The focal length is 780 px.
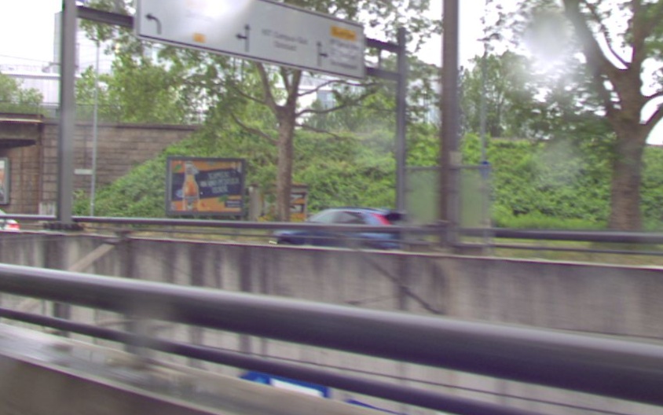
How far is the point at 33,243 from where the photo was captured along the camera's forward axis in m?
19.6

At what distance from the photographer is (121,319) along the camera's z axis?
17059mm

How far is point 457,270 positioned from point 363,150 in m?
38.8

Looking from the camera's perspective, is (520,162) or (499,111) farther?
(499,111)

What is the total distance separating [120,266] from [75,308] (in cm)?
209

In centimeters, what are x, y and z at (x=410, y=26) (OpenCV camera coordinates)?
(348, -776, 3428)

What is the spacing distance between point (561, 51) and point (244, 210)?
58.2 feet

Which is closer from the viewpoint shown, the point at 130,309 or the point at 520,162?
the point at 130,309

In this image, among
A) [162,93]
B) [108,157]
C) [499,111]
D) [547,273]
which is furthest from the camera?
[499,111]

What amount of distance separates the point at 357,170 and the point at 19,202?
67.5 feet

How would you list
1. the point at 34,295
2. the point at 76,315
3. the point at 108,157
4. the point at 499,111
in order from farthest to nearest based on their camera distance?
1. the point at 499,111
2. the point at 108,157
3. the point at 34,295
4. the point at 76,315

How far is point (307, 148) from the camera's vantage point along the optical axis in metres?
49.1

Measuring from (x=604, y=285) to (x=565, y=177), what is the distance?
4146 centimetres

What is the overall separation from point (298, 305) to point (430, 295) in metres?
2.79

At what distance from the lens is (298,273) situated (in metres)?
13.4

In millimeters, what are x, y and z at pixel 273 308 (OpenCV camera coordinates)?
(-1014, 1719, 13848)

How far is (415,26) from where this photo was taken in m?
35.0

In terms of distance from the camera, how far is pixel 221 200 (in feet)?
128

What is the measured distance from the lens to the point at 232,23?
872 inches

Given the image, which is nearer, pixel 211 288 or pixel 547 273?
pixel 547 273

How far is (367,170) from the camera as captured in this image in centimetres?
4705

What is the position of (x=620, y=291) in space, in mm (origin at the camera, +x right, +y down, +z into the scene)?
(3562, 1002, 9607)

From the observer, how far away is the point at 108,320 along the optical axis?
17395 millimetres
